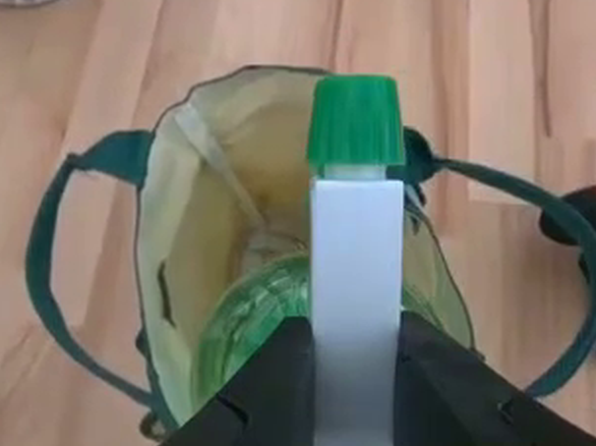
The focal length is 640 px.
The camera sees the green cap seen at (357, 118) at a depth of 10 centimetres.
